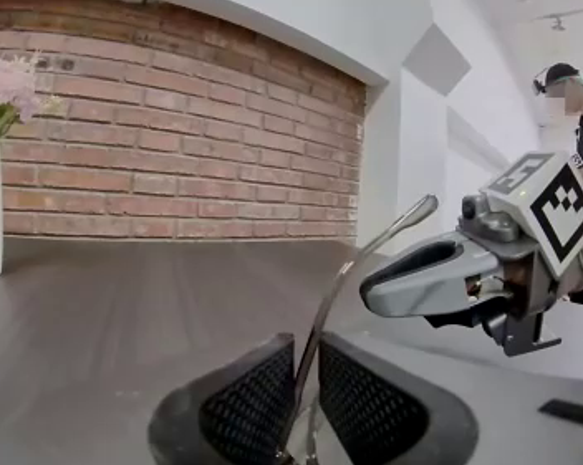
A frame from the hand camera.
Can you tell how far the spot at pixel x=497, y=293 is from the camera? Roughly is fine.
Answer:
15 centimeters
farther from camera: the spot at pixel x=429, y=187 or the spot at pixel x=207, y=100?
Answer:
the spot at pixel x=429, y=187
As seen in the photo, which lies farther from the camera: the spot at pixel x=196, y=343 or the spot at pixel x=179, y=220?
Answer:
the spot at pixel x=179, y=220
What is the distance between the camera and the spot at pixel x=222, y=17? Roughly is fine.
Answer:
58 centimeters
